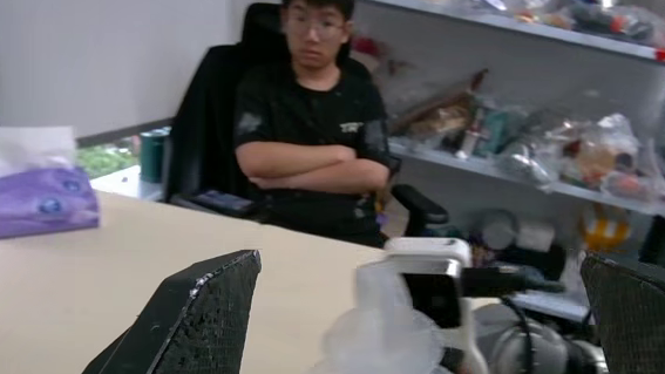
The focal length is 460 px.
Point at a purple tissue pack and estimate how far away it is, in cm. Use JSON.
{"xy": [42, 201], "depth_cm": 58.2}
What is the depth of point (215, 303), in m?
0.08
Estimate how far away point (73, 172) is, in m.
0.60
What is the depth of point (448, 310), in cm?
26.4
